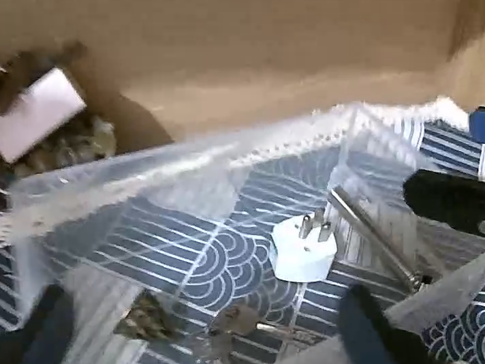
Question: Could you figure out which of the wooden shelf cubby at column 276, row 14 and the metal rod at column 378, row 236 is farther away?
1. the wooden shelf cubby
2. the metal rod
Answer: 1

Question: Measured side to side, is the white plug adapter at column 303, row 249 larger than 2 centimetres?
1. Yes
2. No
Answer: 1

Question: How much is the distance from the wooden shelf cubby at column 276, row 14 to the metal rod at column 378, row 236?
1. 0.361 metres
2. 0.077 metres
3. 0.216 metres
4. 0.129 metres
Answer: 3

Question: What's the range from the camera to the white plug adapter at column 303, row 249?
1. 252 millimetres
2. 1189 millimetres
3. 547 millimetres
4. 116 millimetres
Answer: 1

